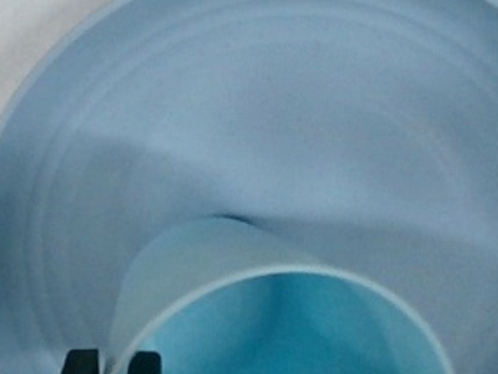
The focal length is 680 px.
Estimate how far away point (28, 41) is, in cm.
21.1
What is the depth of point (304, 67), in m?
0.201
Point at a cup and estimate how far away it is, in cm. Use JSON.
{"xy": [278, 345], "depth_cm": 20.5}
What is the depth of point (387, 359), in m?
0.168
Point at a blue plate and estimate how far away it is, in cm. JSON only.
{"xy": [348, 100], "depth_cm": 20.3}
